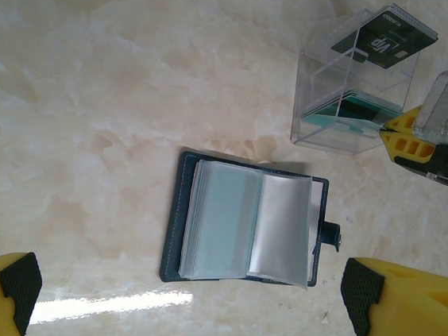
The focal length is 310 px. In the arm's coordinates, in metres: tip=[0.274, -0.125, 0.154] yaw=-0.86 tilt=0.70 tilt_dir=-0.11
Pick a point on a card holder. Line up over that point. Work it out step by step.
Card holder: pixel (249, 229)
Going straight down, the gripper lands at: (82, 205)
Offset right in the picture ≈ 0.138 m
Offset up in the picture ≈ -0.030 m
Picture right, in the arm's axes = (cos(yaw), sin(yaw)) = (cos(-0.86), sin(-0.86)) = (0.652, -0.758)
Picture up, in the arm's axes = (-sin(yaw), cos(yaw)) = (0.758, 0.652)
Move = offset right * picture right + offset up * picture up = 0.138 * (0.652, -0.758) + (-0.030) * (0.758, 0.652) = (0.067, -0.124) m
Goal = tip + move = (0.274, -0.125) + (0.067, -0.124) = (0.341, -0.249) m
Distance to move = sqrt(0.067^2 + (-0.124)^2) = 0.141 m
Already lined up (within 0.02 m)? 0.141 >= 0.02, so no
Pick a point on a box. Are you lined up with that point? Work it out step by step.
Box: pixel (321, 83)
Going straight down, the gripper lands at: (82, 205)
Offset right in the picture ≈ 0.242 m
Offset up in the picture ≈ 0.112 m
Picture right, in the arm's axes = (cos(yaw), sin(yaw)) = (cos(-0.86), sin(-0.86)) = (0.652, -0.758)
Picture up, in the arm's axes = (-sin(yaw), cos(yaw)) = (0.758, 0.652)
Move = offset right * picture right + offset up * picture up = 0.242 * (0.652, -0.758) + 0.112 * (0.758, 0.652) = (0.243, -0.110) m
Goal = tip + move = (0.274, -0.125) + (0.243, -0.110) = (0.517, -0.235) m
Distance to move = sqrt(0.243^2 + (-0.110)^2) = 0.267 m
Lined up (within 0.02 m)? 0.267 >= 0.02, so no
